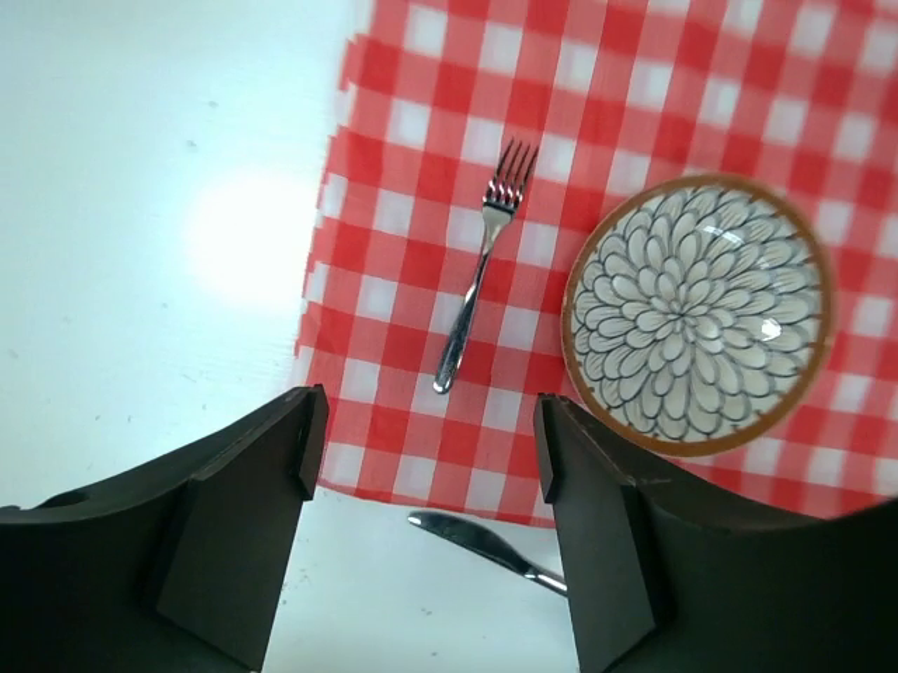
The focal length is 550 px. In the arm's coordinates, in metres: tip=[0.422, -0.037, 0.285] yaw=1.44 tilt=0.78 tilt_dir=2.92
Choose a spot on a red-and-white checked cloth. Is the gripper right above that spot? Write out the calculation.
Red-and-white checked cloth: at (637, 94)
Going straight down, the gripper lands at: (409, 325)
Error right in the picture ~ 0.165 m
Error up in the picture ~ 0.169 m
Picture right, in the arm's axes = (cos(yaw), sin(yaw)) = (cos(1.44), sin(1.44)) = (0.130, 0.991)
Picture up, in the arm's axes = (-sin(yaw), cos(yaw)) = (-0.991, 0.130)
Move = error right * picture right + error up * picture up = 0.165 * (0.130, 0.991) + 0.169 * (-0.991, 0.130) = (-0.146, 0.185) m
New position = tip + move = (0.422, -0.037) + (-0.146, 0.185) = (0.276, 0.148) m
Length of the move = sqrt((-0.146)**2 + 0.185**2) = 0.236 m
Lined up (within 0.02 m)? 0.236 >= 0.02, so no
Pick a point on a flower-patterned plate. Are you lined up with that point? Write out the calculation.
Flower-patterned plate: at (696, 316)
Going straight down, the gripper lands at: (409, 325)
Error right in the picture ~ 0.221 m
Error up in the picture ~ 0.008 m
Picture right, in the arm's axes = (cos(yaw), sin(yaw)) = (cos(1.44), sin(1.44)) = (0.130, 0.991)
Picture up, in the arm's axes = (-sin(yaw), cos(yaw)) = (-0.991, 0.130)
Move = error right * picture right + error up * picture up = 0.221 * (0.130, 0.991) + 0.008 * (-0.991, 0.130) = (0.021, 0.220) m
New position = tip + move = (0.422, -0.037) + (0.021, 0.220) = (0.443, 0.183) m
Length of the move = sqrt(0.021**2 + 0.220**2) = 0.221 m
Lined up (within 0.02 m)? 0.221 >= 0.02, so no
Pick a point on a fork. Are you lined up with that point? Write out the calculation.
Fork: at (503, 196)
Going straight down, the gripper lands at: (409, 325)
Error right in the picture ~ 0.068 m
Error up in the picture ~ 0.094 m
Picture right, in the arm's axes = (cos(yaw), sin(yaw)) = (cos(1.44), sin(1.44)) = (0.130, 0.991)
Picture up, in the arm's axes = (-sin(yaw), cos(yaw)) = (-0.991, 0.130)
Move = error right * picture right + error up * picture up = 0.068 * (0.130, 0.991) + 0.094 * (-0.991, 0.130) = (-0.084, 0.080) m
New position = tip + move = (0.422, -0.037) + (-0.084, 0.080) = (0.338, 0.043) m
Length of the move = sqrt((-0.084)**2 + 0.080**2) = 0.116 m
Lined up (within 0.02 m)? 0.116 >= 0.02, so no
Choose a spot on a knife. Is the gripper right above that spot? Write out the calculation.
Knife: at (474, 539)
Going straight down, the gripper lands at: (409, 325)
Error right in the picture ~ 0.053 m
Error up in the picture ~ -0.175 m
Picture right, in the arm's axes = (cos(yaw), sin(yaw)) = (cos(1.44), sin(1.44)) = (0.130, 0.991)
Picture up, in the arm's axes = (-sin(yaw), cos(yaw)) = (-0.991, 0.130)
Move = error right * picture right + error up * picture up = 0.053 * (0.130, 0.991) + (-0.175) * (-0.991, 0.130) = (0.180, 0.030) m
New position = tip + move = (0.422, -0.037) + (0.180, 0.030) = (0.602, -0.007) m
Length of the move = sqrt(0.180**2 + 0.030**2) = 0.182 m
Lined up (within 0.02 m)? 0.182 >= 0.02, so no
